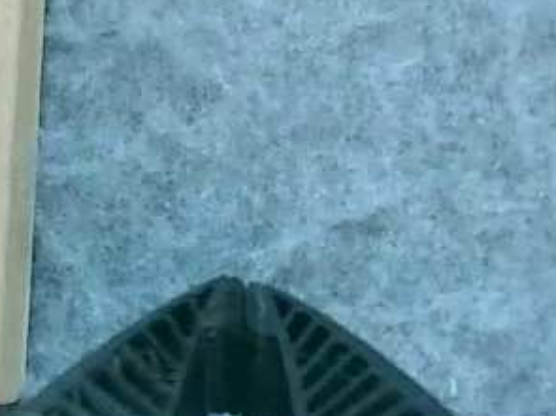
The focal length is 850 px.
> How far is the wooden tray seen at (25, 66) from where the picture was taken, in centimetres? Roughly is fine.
approximately 15 centimetres
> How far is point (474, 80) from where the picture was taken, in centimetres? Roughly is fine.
approximately 14 centimetres
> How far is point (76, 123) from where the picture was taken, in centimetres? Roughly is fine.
approximately 16 centimetres
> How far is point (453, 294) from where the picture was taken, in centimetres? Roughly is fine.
approximately 14 centimetres
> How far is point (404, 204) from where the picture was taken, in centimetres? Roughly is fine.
approximately 14 centimetres
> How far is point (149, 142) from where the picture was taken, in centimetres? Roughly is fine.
approximately 15 centimetres
